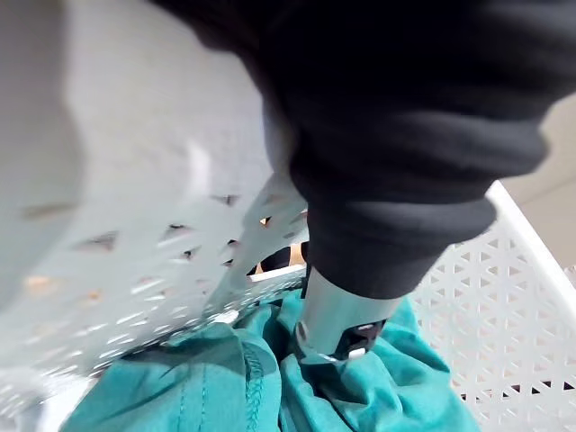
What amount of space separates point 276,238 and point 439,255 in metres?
0.045

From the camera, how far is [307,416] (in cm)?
10.5

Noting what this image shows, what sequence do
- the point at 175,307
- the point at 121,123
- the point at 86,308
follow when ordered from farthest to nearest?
1. the point at 175,307
2. the point at 86,308
3. the point at 121,123

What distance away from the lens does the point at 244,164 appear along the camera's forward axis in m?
0.056

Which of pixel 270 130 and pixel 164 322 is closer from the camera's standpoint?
pixel 270 130

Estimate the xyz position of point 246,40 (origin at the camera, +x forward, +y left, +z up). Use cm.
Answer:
(3.9, 0.7, 2.6)

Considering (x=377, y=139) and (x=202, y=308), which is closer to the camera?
(x=377, y=139)

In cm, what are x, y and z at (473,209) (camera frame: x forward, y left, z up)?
(6.0, -4.0, 0.3)

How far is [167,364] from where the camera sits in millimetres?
122

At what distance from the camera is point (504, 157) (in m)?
0.051

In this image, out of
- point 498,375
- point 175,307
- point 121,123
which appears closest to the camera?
point 121,123

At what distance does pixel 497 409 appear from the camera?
7.63 inches

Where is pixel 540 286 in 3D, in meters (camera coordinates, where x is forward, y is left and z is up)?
(0.173, -0.157, -0.039)

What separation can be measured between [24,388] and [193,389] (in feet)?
0.179

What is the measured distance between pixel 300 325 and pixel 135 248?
6.0cm

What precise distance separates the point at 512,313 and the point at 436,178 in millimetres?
190

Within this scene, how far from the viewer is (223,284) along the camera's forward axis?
0.325 feet

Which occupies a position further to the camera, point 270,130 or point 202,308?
point 202,308

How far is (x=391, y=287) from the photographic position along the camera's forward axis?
2.68 inches

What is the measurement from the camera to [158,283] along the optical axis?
0.075 metres

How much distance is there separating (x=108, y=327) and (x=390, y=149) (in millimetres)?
92

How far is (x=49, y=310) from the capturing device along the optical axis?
0.058 metres

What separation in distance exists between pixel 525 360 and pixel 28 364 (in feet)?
0.844
